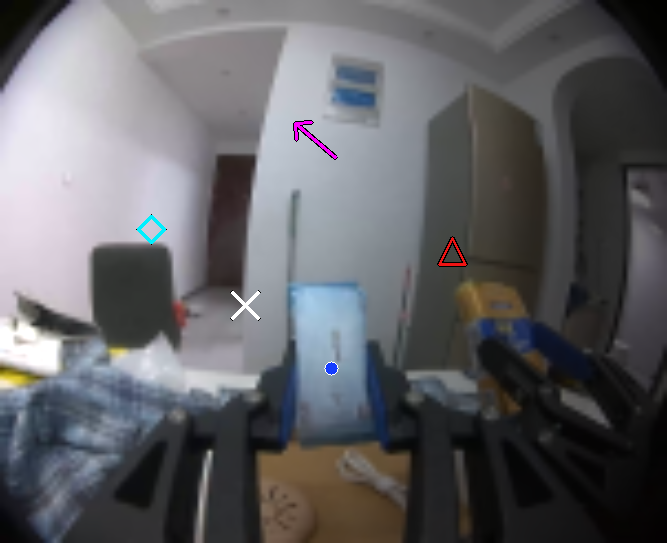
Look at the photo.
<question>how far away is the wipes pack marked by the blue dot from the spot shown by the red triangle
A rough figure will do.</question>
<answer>Roughly 1.1 metres</answer>
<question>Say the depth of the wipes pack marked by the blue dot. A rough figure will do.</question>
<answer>Roughly 0.1 metres</answer>
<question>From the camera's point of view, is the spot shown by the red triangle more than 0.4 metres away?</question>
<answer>Yes</answer>
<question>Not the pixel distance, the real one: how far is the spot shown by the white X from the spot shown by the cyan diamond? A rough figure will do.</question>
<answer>Roughly 1.7 metres</answer>
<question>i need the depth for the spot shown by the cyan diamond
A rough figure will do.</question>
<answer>Roughly 2.1 metres</answer>
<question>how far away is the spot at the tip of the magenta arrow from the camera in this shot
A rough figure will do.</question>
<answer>Roughly 1.2 metres</answer>
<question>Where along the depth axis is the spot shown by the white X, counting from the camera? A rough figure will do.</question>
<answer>Roughly 1.3 metres</answer>
